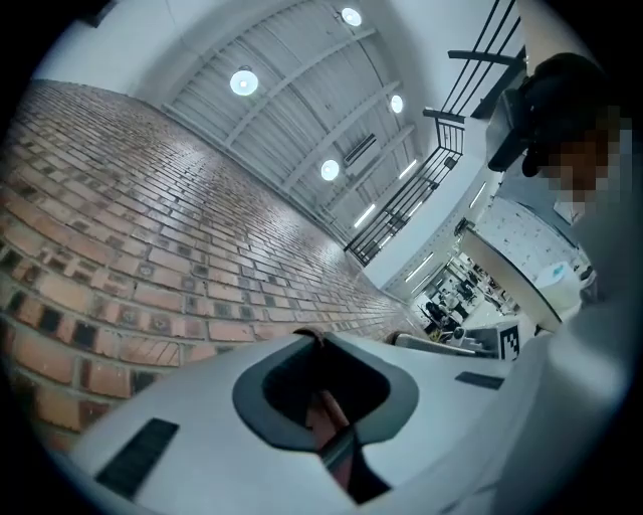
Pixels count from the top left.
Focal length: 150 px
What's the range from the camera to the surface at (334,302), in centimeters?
Approximately 91.6 cm.

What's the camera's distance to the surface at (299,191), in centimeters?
That's 426.3 cm.

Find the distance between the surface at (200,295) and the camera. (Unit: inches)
Roughly 12.4 in.

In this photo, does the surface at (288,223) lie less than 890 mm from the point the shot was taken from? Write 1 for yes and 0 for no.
0

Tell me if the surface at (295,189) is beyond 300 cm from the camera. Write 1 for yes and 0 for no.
1

